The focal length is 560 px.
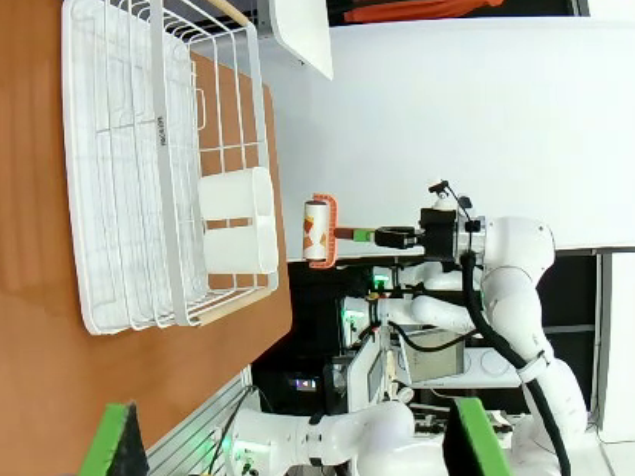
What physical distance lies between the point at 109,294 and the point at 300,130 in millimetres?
1509

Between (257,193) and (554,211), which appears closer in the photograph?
(257,193)

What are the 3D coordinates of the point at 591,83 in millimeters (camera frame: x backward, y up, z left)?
(-1804, 567, -999)

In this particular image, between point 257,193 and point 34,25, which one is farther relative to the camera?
point 257,193

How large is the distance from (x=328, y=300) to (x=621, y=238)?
113.6 cm

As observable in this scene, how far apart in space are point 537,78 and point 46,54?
1.74 meters

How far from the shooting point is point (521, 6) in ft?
9.46

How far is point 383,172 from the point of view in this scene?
79.61 inches

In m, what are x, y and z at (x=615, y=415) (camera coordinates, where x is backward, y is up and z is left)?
(-3.216, -1.160, -2.013)

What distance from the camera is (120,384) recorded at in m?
0.65

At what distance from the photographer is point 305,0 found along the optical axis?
4.523ft

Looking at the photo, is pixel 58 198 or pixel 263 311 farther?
pixel 263 311

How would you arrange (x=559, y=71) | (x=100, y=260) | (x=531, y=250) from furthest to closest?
(x=559, y=71) > (x=531, y=250) > (x=100, y=260)

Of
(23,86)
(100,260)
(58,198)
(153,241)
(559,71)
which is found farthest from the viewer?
(559,71)

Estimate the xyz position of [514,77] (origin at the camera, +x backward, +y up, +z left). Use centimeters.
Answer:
(-186.1, 58.0, -71.3)

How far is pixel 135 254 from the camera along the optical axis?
70.3 centimetres

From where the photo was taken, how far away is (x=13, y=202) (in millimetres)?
499

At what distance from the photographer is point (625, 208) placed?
185.3 centimetres

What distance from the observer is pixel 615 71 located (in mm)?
1776

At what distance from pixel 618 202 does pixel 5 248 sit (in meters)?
1.98

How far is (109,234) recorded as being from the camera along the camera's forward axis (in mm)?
650

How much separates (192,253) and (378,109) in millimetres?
1304

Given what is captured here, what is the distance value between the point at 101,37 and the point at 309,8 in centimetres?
88.9
